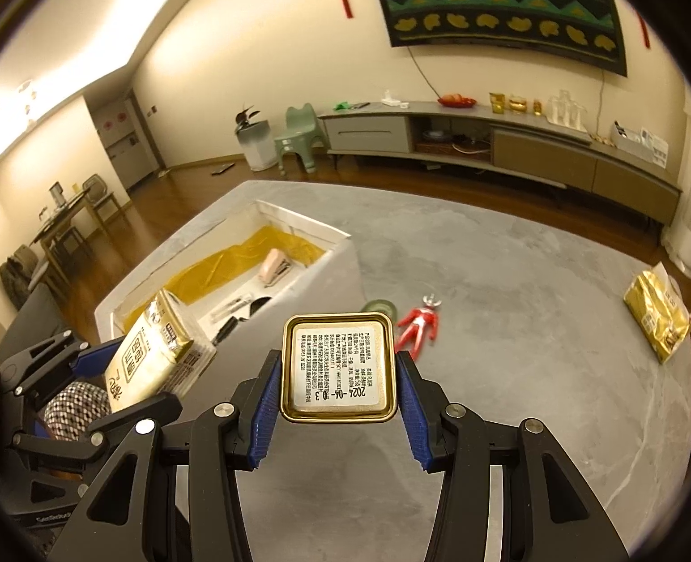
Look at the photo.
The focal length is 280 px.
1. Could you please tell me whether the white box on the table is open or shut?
The white box is open at the top, with several items visible inside.
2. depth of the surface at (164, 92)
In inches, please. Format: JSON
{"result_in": 101.9}
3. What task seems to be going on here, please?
Picking up a small square tin
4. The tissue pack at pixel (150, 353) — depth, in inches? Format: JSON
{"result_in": 4.6}
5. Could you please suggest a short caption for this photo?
Robot gripper at work in a living room
